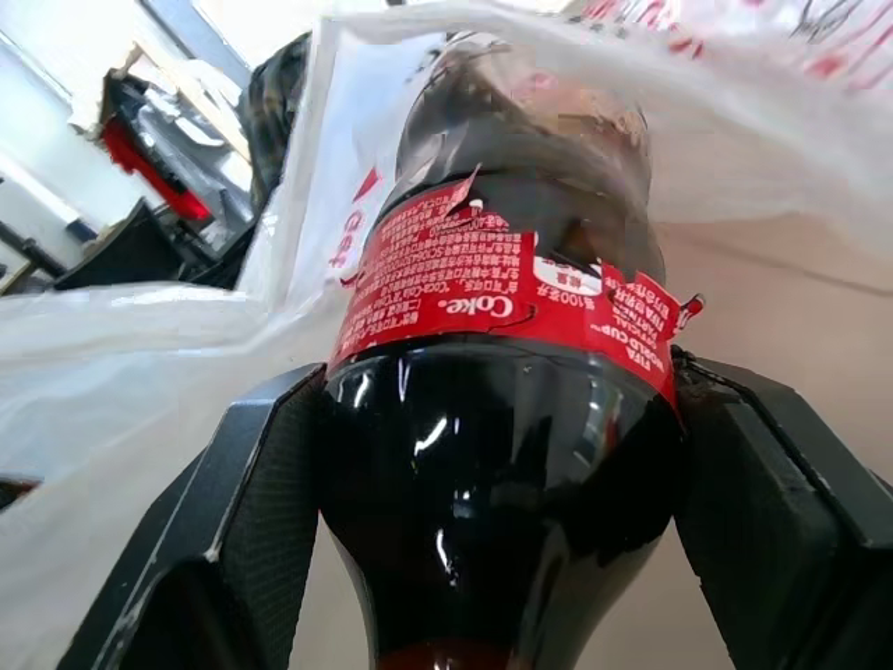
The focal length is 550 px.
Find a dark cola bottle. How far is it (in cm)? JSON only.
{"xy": [500, 454], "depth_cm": 6.8}
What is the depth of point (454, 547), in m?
0.069
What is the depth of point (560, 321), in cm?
7.3
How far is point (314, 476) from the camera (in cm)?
8.2
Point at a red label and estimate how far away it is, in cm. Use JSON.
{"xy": [438, 272], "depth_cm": 7.9}
